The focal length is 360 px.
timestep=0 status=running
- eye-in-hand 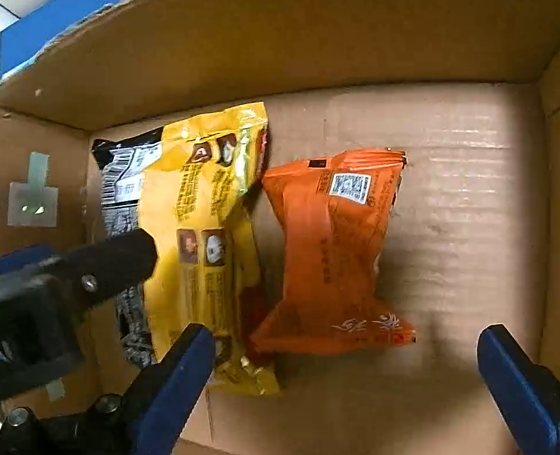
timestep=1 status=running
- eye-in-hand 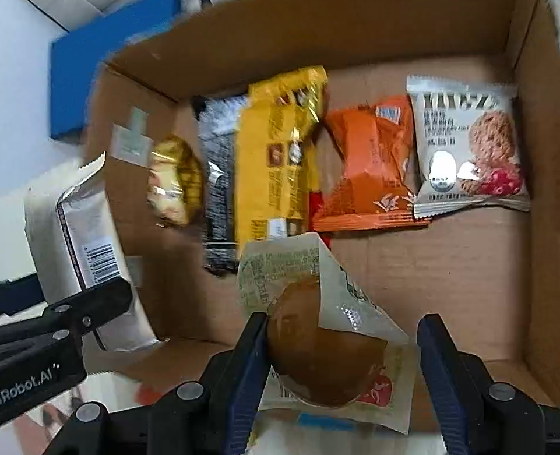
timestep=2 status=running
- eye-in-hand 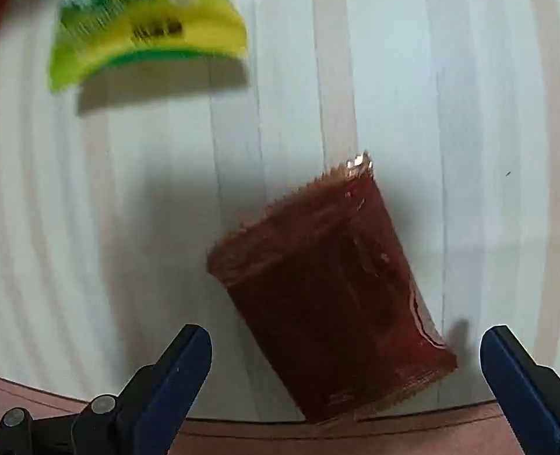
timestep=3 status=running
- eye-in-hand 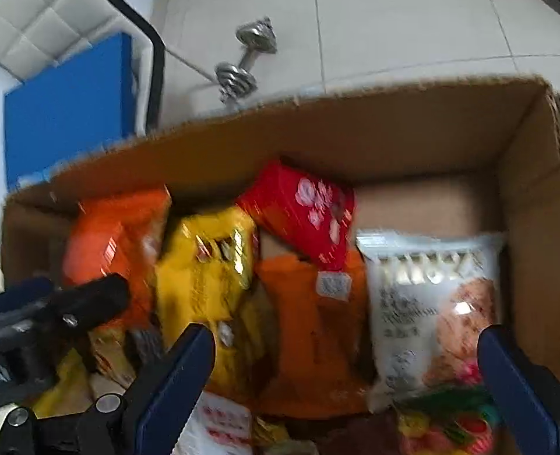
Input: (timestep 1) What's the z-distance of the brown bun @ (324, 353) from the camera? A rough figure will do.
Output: Depth: 11cm.
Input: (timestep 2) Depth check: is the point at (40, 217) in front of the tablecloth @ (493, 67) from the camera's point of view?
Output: No
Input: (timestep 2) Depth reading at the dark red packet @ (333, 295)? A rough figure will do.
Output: That's 12cm.
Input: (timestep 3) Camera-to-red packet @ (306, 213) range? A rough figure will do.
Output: About 18cm from the camera.
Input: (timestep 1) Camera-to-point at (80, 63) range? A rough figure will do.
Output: Somewhere near 75cm.
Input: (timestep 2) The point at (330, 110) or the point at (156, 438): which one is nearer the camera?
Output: The point at (156, 438) is nearer.
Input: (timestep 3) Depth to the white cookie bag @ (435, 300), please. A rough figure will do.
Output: I'd estimate 16cm.
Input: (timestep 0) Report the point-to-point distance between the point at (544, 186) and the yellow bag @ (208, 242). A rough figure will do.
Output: The distance is about 17cm.
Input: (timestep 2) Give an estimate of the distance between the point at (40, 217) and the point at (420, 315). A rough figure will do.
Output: That's roughly 16cm.
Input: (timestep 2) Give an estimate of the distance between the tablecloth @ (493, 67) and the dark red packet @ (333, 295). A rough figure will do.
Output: ~9cm
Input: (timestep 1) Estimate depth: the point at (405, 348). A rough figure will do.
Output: Roughly 12cm.
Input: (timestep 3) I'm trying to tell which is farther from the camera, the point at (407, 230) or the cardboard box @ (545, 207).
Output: I think the point at (407, 230).
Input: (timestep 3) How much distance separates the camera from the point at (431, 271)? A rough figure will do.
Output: Approximately 17cm.
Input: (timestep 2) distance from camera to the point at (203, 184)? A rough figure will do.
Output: Somewhere near 12cm.
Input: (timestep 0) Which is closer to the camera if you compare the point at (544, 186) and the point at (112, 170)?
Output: The point at (544, 186).
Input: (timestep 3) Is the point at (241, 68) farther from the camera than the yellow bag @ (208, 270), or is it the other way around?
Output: That would be the point at (241, 68).
